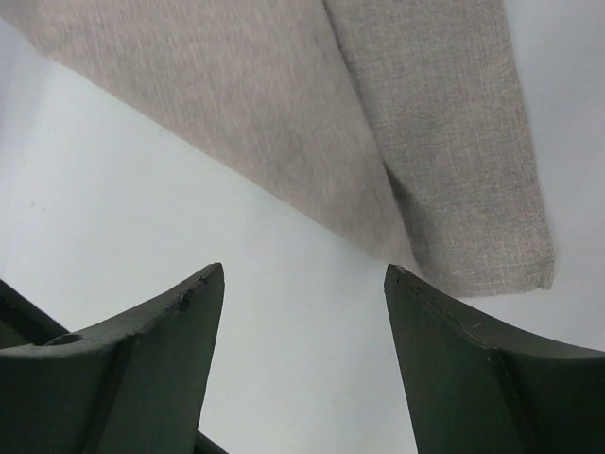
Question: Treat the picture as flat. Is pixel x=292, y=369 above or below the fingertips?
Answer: below

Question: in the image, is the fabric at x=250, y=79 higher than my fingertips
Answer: yes

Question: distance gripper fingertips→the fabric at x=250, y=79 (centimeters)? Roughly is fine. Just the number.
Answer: 18

